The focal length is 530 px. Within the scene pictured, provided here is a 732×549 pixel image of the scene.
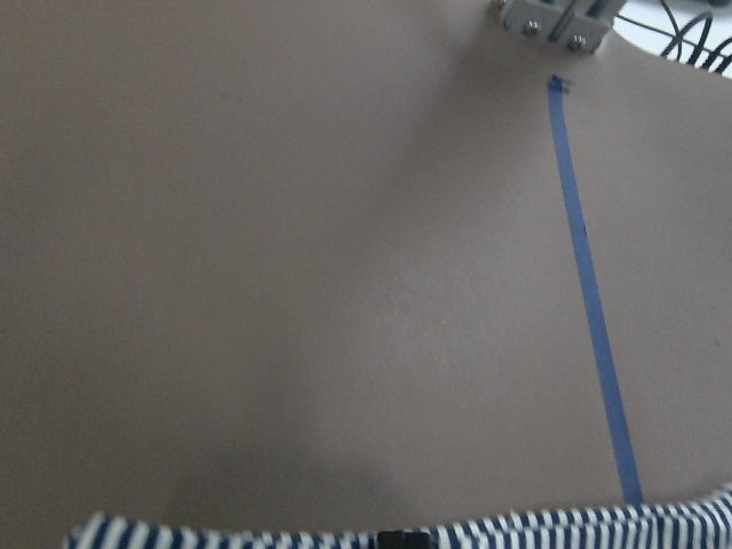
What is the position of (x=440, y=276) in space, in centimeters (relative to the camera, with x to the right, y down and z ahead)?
(3.6, -0.1, 25.5)

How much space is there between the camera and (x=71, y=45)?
10.02 inches

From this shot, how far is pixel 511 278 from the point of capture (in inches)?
10.48

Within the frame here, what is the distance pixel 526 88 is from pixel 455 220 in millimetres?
122

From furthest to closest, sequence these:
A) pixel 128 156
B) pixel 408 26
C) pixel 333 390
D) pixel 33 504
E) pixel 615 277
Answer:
1. pixel 408 26
2. pixel 615 277
3. pixel 128 156
4. pixel 333 390
5. pixel 33 504

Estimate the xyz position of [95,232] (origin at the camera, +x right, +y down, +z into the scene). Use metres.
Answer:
(-0.111, -0.018, 0.217)

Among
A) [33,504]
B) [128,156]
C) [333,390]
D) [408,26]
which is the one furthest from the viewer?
[408,26]

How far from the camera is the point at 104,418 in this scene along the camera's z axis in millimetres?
187

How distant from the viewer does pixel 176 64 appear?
0.267m

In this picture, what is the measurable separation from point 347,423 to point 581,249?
0.164 metres

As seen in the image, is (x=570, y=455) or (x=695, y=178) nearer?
(x=570, y=455)

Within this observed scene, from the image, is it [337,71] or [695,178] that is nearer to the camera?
[337,71]

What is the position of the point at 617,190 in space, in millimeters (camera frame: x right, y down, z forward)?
(150, -52, 318)

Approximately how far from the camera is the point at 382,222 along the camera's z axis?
0.852 ft

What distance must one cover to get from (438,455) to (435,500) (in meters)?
0.017

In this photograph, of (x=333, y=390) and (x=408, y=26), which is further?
(x=408, y=26)

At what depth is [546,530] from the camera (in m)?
0.207

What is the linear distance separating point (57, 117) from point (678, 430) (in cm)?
32.0

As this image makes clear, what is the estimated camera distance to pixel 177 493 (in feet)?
0.601

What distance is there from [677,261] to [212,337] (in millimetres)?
260

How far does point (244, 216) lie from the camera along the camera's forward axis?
9.43 inches

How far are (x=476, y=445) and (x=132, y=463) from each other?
0.132 metres

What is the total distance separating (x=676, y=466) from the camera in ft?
0.797
